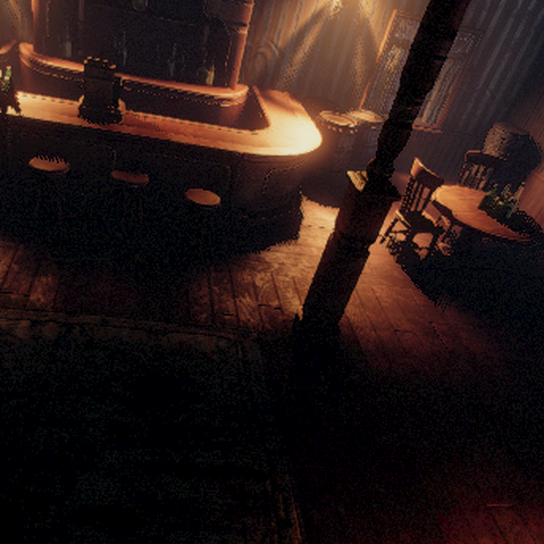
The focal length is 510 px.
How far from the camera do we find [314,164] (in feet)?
26.2

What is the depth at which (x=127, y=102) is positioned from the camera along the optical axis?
24.4 feet

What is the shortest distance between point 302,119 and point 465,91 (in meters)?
3.40

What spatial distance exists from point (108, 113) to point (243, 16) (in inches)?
116

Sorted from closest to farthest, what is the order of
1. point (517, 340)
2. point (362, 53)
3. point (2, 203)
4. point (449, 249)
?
point (2, 203) < point (517, 340) < point (449, 249) < point (362, 53)

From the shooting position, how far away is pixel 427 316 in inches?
234

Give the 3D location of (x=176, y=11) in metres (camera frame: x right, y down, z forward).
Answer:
(-1.44, -3.82, 7.61)

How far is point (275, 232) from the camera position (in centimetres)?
667

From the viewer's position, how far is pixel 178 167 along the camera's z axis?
19.8 ft

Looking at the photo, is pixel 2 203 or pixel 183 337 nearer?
pixel 183 337

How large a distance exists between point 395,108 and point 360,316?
240 centimetres

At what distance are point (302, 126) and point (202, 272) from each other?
9.80 ft

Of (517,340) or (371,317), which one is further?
(517,340)

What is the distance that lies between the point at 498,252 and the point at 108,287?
19.0 feet

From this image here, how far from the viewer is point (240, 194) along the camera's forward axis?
640cm

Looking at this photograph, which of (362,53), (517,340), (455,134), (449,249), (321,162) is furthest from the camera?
(455,134)

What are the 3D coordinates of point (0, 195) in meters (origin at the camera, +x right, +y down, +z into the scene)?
(-3.19, -0.89, 5.72)

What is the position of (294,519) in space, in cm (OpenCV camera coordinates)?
(14, 167, 337)

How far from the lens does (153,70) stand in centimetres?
766

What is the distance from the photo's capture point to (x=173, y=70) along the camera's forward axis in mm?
7694

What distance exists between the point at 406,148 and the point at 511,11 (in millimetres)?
2466

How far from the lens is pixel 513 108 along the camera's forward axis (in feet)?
31.1

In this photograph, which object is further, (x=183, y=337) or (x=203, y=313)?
(x=203, y=313)
